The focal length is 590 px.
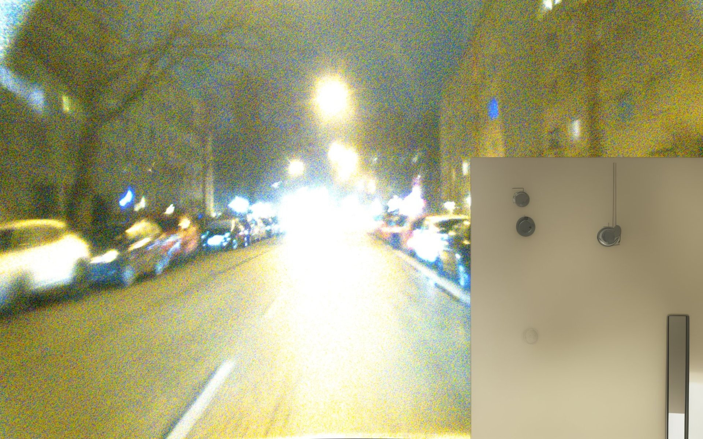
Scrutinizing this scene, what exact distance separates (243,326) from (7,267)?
11.9ft

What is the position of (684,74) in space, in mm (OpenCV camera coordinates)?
(11314, -4665, 20433)

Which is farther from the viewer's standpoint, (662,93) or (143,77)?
(143,77)

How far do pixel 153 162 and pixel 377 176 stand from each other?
2217 centimetres

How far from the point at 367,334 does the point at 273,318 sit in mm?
1751

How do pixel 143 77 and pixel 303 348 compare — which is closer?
pixel 303 348

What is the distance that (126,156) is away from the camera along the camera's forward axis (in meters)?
50.9

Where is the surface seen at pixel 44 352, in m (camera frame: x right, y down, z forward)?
(-3.55, 1.48, 6.72)

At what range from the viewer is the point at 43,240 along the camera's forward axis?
32.2ft

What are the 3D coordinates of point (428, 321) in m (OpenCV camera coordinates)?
(1.02, 1.44, 8.47)

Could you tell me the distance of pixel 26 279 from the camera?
8.99m

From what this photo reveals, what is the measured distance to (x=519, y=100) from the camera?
38286mm

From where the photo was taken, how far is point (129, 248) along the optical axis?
13512 millimetres

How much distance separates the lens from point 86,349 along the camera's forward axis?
674 centimetres

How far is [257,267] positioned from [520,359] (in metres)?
10.9

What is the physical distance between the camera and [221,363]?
6.27 m

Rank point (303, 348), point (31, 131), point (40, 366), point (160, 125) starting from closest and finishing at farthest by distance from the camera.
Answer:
point (40, 366)
point (303, 348)
point (31, 131)
point (160, 125)

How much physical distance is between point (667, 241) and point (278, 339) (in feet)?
15.2

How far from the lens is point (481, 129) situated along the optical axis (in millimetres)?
46536

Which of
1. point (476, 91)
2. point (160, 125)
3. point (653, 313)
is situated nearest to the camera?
point (653, 313)

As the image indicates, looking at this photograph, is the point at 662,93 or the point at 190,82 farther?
the point at 190,82

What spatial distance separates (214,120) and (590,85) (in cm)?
2438

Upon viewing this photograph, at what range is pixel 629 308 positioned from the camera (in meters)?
5.58
